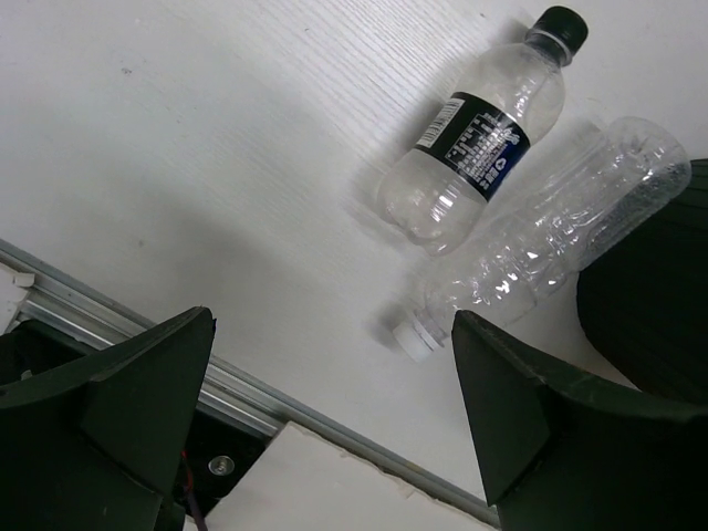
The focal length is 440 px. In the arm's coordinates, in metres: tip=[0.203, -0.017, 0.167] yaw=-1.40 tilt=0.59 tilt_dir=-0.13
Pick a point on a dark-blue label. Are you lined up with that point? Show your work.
Dark-blue label: at (472, 137)
Where the gripper would land: (295, 222)
Offset right in the picture ≈ 0.094 m
Offset up in the picture ≈ 0.057 m
Picture right, in the arm's axes = (cos(yaw), sin(yaw)) = (cos(-1.40), sin(-1.40)) = (0.170, -0.985)
Picture up, in the arm's axes = (-sin(yaw), cos(yaw)) = (0.985, 0.170)
Move = offset right · picture right + offset up · picture up = 0.094 · (0.170, -0.985) + 0.057 · (0.985, 0.170) = (0.072, -0.083) m
Goal = tip + move = (0.203, -0.017) + (0.072, -0.083) = (0.275, -0.100) m
Length of the move = √(0.072² + (-0.083)²) = 0.110 m
Lined up (within 0.02 m)? 0.110 ≥ 0.02, so no
